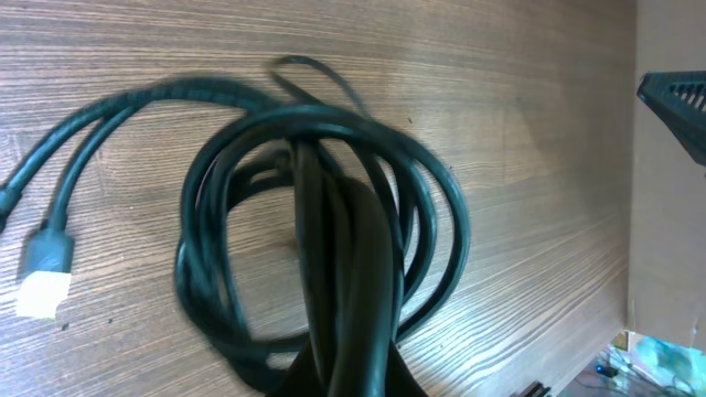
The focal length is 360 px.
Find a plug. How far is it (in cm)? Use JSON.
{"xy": [42, 292], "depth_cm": 21.1}
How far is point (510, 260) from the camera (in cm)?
50.2
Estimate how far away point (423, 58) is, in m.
0.38
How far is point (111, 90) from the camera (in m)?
0.22
